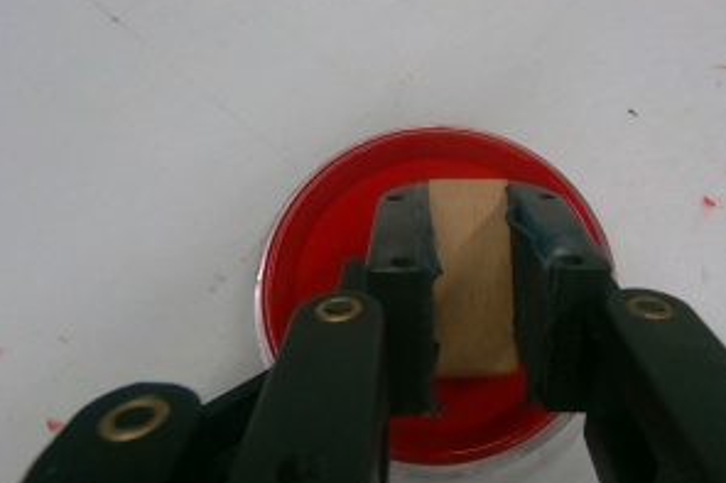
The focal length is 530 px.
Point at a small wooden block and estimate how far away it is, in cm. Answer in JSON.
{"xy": [472, 297], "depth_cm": 9.9}
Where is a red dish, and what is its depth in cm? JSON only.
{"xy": [486, 422], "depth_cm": 11.0}
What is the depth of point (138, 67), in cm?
15.1
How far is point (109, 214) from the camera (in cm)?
13.8
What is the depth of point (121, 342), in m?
0.13
